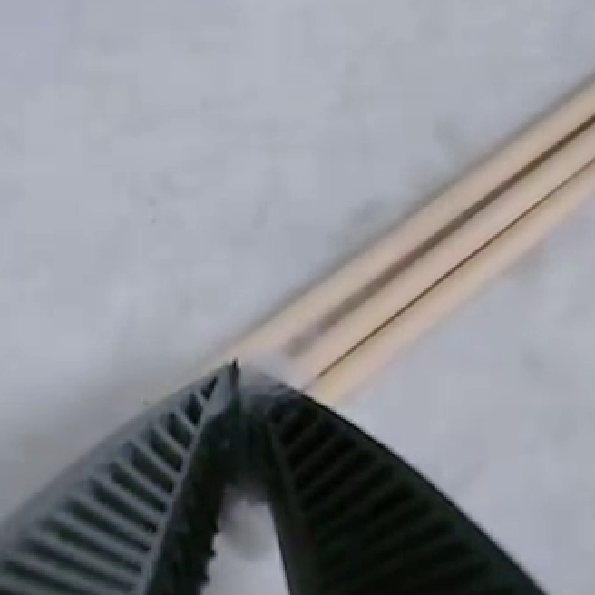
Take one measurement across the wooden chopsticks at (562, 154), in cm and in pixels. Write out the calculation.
Physical size ≈ 1.7 cm
Opposite edges: (537, 120), (591, 193)
Size in pixels = sqrt((591 - 537)^2 + (193 - 120)^2) = 91 px
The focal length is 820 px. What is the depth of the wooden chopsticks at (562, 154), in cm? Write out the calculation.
Depth = focal length * physical size / size in pixels = 820 * 1.7 / 91 = 15.3 cm
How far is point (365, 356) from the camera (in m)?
0.144
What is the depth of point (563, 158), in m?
0.151
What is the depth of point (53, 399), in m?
0.148
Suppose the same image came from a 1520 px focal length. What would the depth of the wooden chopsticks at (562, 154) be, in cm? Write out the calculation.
Depth = focal length * physical size / size in pixels = 1520 * 1.7 / 91 = 28.4 cm
